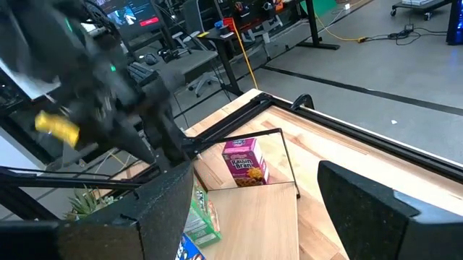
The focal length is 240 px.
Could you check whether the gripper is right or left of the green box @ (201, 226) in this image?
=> right
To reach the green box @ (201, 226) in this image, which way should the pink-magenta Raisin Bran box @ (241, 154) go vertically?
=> down
